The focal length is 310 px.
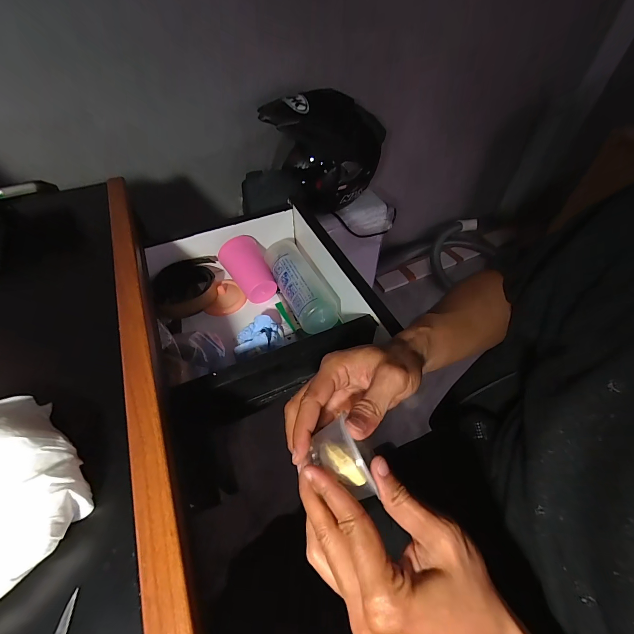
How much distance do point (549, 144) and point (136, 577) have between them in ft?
6.09

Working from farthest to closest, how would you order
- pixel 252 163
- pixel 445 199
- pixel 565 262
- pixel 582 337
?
pixel 445 199 > pixel 252 163 > pixel 565 262 > pixel 582 337

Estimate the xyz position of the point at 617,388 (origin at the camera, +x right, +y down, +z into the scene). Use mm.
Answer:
(189, 45, 197)

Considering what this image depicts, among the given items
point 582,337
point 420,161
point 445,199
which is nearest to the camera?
point 582,337

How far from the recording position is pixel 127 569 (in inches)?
7.47

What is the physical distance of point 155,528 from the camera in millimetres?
199

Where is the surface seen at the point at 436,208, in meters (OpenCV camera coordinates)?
(0.547, -0.494, 1.433)

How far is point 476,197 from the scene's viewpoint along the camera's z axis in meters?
1.45

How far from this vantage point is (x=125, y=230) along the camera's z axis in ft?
1.28

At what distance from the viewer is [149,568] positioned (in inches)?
7.36

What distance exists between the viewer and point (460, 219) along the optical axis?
1.53m

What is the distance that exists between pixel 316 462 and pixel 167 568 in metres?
0.11

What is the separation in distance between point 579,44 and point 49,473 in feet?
5.29

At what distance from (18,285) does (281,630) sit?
54.8 cm

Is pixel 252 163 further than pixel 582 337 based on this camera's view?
Yes

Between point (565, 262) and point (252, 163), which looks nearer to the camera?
point (565, 262)

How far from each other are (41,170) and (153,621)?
910mm

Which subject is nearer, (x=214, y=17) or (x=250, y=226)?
(x=250, y=226)

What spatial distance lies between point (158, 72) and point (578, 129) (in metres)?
1.62

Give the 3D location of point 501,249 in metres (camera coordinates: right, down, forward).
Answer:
(0.918, -0.336, 1.561)

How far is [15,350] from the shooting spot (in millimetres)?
399

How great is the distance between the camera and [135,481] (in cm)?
21.7

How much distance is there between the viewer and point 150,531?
199 millimetres
